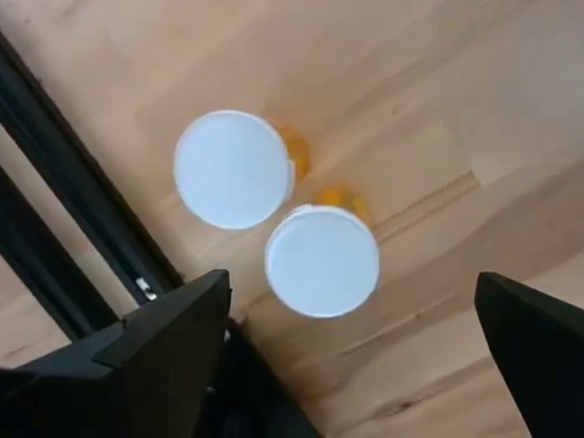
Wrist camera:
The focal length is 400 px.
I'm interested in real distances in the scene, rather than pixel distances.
What's the distance between pixel (44, 252) and pixel (523, 83)? About 11.8in.
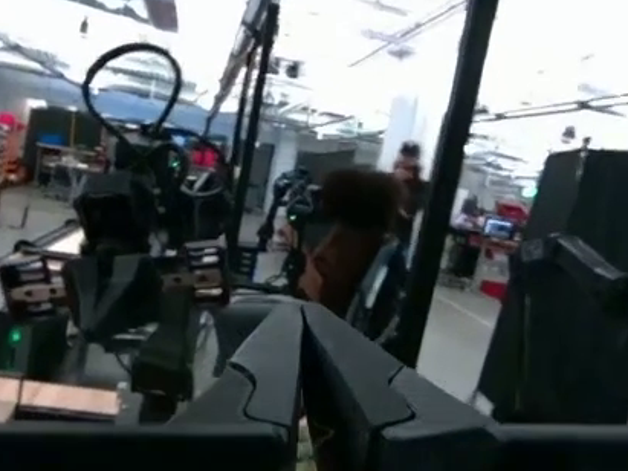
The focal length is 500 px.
What's the distance between pixel (563, 69) and pixel (402, 57)? About 54.4in.
